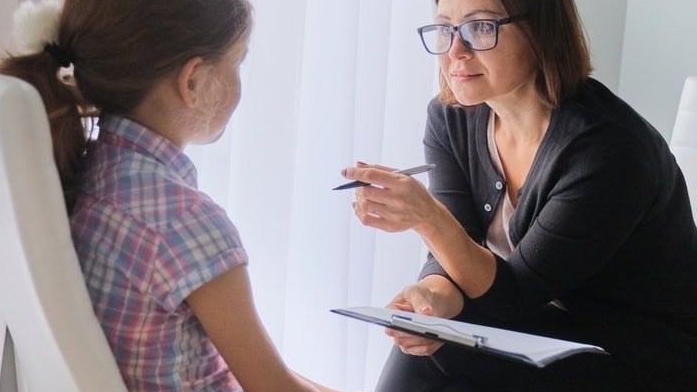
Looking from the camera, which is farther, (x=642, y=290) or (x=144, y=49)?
(x=642, y=290)

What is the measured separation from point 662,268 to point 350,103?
0.68m

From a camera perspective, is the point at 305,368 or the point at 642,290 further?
the point at 305,368

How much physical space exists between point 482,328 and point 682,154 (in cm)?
83

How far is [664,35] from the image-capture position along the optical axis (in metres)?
2.32

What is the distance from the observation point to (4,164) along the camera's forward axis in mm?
729

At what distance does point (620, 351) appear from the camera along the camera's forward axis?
1.38 metres

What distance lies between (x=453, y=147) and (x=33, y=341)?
3.08ft

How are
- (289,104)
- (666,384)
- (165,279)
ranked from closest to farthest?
(165,279) → (666,384) → (289,104)

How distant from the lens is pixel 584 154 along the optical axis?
1.37 meters

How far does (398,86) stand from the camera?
6.30 feet

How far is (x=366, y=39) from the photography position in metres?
1.83

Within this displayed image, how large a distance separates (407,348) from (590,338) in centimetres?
28

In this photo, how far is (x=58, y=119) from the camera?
957mm

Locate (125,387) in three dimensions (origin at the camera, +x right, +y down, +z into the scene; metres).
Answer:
(-0.20, 0.17, 0.81)

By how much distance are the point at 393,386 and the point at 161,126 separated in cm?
66

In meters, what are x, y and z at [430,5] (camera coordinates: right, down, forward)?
(0.17, -0.40, 1.90)

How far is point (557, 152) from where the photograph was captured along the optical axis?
1.39 meters

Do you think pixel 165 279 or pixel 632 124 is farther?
pixel 632 124

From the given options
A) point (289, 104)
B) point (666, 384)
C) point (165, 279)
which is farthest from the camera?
point (289, 104)

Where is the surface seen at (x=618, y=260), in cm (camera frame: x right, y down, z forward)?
(42, 10, 142)

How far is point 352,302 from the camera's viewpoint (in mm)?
1910

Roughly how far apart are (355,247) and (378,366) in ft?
0.90
